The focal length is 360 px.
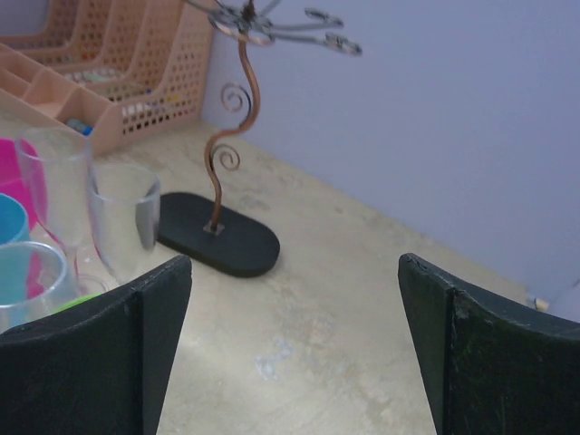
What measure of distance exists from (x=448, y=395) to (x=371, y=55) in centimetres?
66.3

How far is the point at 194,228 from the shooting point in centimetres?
54.3

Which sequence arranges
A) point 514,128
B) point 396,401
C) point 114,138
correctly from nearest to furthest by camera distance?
point 396,401 → point 514,128 → point 114,138

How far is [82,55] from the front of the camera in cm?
79.0

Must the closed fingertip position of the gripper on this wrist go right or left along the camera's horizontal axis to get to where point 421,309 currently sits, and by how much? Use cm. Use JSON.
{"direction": "right", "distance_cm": 4.4}

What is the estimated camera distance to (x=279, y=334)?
0.464 meters

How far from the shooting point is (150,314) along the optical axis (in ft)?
0.356

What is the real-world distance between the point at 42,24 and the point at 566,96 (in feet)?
3.374

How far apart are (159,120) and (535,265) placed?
81.7 centimetres

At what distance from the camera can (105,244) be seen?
30.3 centimetres

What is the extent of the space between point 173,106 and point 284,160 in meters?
0.268

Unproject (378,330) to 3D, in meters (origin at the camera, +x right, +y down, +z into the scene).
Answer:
(0.120, 0.157, 0.517)

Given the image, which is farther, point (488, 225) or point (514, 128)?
point (488, 225)

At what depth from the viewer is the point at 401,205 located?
0.754m

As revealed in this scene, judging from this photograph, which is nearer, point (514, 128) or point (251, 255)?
point (251, 255)

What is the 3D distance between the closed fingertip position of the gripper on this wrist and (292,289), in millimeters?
390

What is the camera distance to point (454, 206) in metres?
0.706

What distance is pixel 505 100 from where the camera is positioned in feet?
1.935

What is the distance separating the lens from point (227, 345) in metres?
0.433

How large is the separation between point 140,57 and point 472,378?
2.724 feet

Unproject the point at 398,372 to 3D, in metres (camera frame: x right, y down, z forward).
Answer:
(0.136, 0.200, 0.471)

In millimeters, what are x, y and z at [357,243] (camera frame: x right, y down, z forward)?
(114, 39, 663)

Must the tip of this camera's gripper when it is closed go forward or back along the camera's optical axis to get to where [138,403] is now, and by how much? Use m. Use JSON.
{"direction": "back", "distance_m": 0.050}

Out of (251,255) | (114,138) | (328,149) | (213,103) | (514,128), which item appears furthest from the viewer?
(213,103)

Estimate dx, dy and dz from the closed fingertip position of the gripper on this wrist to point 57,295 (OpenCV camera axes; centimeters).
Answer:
(-16.1, 3.4, 8.9)

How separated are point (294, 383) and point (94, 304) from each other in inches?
14.64

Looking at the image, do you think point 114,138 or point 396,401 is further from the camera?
point 114,138
